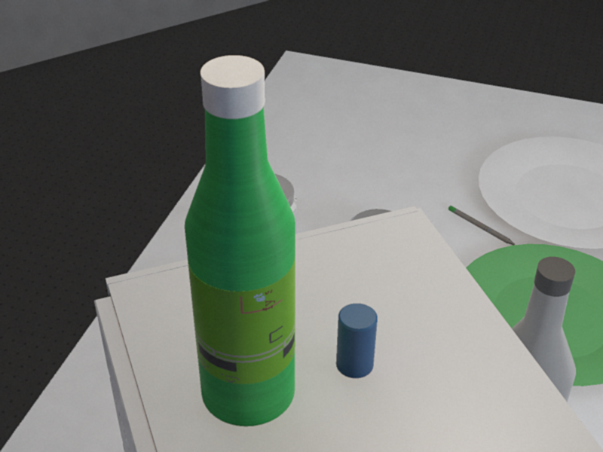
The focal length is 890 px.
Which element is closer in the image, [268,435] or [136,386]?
[268,435]

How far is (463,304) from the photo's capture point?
63.1cm

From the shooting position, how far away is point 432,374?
0.582m

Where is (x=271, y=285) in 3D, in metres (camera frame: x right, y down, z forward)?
(-0.016, 0.032, 0.480)

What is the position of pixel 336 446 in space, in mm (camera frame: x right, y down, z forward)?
(21, 133, 538)

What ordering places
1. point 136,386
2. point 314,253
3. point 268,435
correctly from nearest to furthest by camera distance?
point 268,435 → point 136,386 → point 314,253

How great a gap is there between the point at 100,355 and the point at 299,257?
1.524 feet

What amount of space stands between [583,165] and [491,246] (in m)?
0.246

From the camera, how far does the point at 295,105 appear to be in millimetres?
1473

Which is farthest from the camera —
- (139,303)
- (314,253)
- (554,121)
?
(554,121)

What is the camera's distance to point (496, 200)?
4.131 feet

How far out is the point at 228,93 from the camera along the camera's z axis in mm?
414

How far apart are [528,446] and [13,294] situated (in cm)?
214.5

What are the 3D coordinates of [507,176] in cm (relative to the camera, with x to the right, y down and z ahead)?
(30.2, -7.2, 131.0)

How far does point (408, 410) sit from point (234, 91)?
250 millimetres

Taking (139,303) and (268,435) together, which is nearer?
(268,435)

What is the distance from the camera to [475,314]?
62.4 cm

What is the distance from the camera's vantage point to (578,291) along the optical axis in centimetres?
113.2

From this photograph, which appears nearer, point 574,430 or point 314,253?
point 574,430

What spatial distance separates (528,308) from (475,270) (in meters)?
0.394

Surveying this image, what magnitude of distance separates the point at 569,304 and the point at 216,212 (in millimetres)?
766

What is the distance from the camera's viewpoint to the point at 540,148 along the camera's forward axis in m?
1.360

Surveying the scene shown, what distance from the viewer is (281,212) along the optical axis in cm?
46.7
